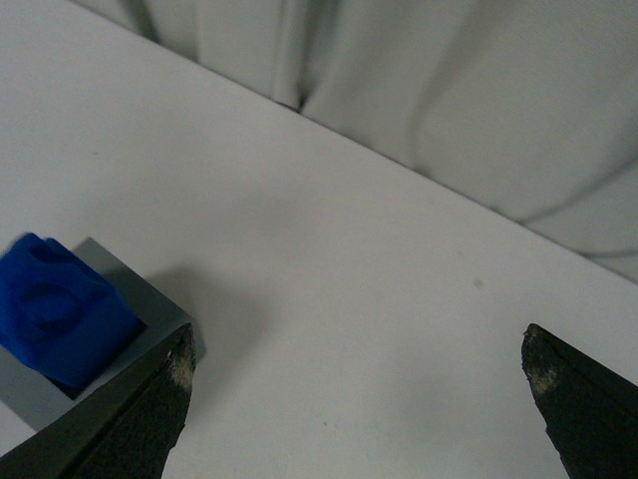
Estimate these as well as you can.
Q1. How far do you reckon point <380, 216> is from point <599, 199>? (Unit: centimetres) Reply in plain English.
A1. Measured in 3D, the distance from point <380, 216> to point <599, 199> is 18.8 centimeters.

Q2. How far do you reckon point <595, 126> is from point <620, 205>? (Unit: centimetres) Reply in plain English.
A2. Measured in 3D, the distance from point <595, 126> to point <620, 205> is 8.2 centimeters.

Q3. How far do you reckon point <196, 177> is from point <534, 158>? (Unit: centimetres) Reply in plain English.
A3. Measured in 3D, the distance from point <196, 177> to point <534, 158> is 30.8 centimeters.

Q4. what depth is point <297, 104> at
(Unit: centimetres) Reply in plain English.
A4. Point <297, 104> appears at a camera distance of 44.3 centimeters.

